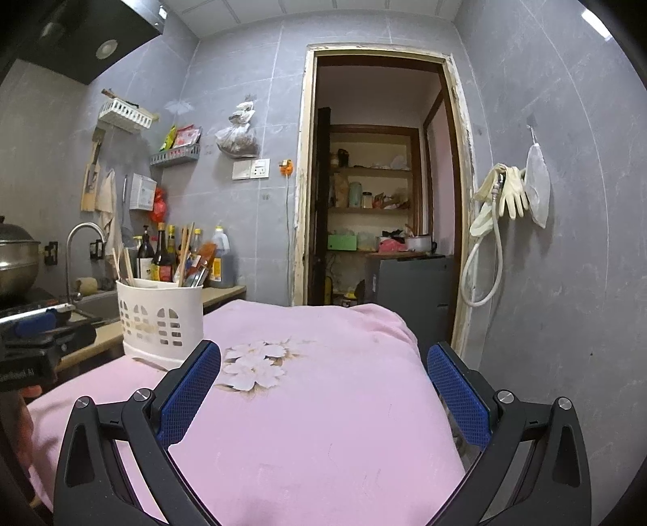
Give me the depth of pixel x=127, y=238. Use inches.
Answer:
Somewhere near 34.4 inches.
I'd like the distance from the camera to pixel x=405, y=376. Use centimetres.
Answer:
32.2 centimetres.
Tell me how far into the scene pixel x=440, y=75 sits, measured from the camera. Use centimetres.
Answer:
About 92.5 centimetres.
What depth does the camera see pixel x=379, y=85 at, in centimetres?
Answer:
Its depth is about 162.4 centimetres.
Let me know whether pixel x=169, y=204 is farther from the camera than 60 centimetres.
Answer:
yes
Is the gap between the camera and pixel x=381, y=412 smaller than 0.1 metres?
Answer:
no
